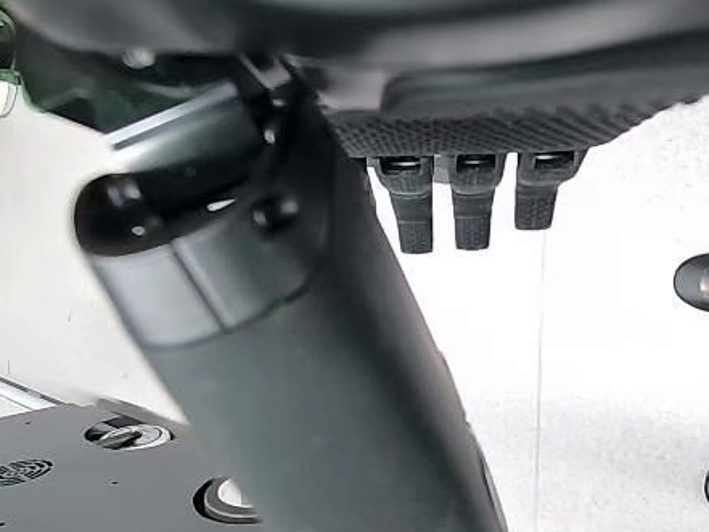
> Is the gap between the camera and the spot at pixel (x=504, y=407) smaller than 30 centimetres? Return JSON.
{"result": false}
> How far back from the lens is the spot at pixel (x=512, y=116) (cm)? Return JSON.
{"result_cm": 7.8}
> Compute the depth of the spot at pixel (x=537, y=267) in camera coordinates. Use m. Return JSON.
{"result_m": 0.584}
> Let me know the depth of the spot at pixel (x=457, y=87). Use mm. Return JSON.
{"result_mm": 65}
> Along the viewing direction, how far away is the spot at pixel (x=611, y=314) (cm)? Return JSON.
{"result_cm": 52.7}
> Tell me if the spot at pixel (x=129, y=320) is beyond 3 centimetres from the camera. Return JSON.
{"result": true}
